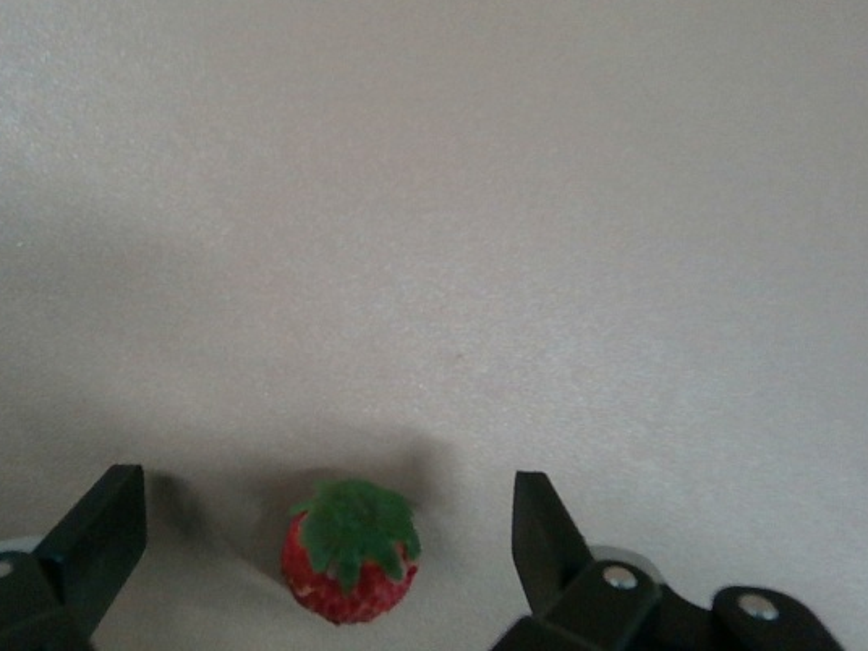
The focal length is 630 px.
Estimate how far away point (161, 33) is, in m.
0.159
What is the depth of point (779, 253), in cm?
19.1
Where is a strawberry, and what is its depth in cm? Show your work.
Position in the image: (352, 549)
Edges: (287, 537), (416, 567)
Size in pixels = sqrt((416 - 287)^2 + (567 - 537)^2) = 132 px
True size: about 2.9 cm
Distance = focal length * true size / size in pixels = 630 * 2.9 / 132 = 13.8 cm
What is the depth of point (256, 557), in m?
0.155
